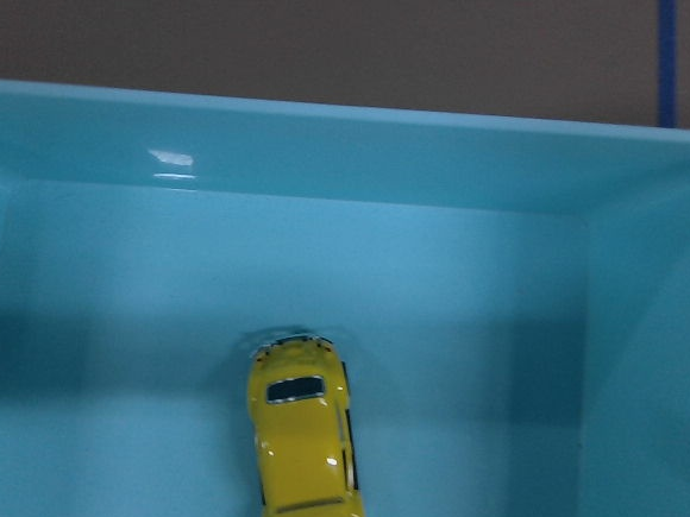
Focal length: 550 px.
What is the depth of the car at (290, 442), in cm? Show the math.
Real span ≈ 4.2 cm
Endpoints: (256, 447), (351, 435)
Apparent span = √((351 − 256)² + (447 − 435)²) = 96 px
Distance = focal length × real span / apparent span = 550 × 4.2 / 96 = 24.1 cm
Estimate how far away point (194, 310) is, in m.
0.28
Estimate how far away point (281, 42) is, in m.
0.29
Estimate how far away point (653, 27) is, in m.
0.30
